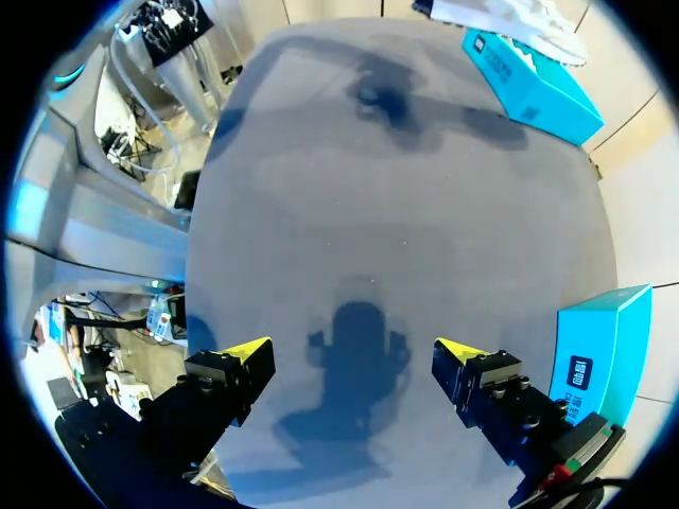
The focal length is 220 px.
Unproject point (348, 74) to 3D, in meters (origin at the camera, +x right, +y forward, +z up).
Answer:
(-0.012, 0.358, 0.401)

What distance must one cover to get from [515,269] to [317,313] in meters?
0.303

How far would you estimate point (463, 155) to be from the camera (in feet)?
1.032

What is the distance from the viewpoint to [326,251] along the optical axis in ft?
0.980

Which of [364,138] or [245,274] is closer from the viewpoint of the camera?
[245,274]

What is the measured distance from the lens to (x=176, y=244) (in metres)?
0.547

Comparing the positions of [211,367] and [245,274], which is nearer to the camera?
[211,367]

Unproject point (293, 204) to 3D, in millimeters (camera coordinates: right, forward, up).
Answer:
(-89, 312, 83)

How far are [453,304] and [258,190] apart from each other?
0.337 metres

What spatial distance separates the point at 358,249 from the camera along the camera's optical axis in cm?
29.7

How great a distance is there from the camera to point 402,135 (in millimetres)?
324

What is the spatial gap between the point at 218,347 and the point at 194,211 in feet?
0.783

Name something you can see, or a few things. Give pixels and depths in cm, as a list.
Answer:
- table (424,159): 31.5 cm

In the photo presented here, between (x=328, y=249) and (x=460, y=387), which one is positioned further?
(x=328, y=249)

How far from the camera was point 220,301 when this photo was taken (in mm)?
294

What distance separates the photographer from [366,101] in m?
0.341

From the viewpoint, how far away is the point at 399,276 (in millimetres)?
289

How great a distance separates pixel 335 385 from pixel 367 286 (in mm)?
144
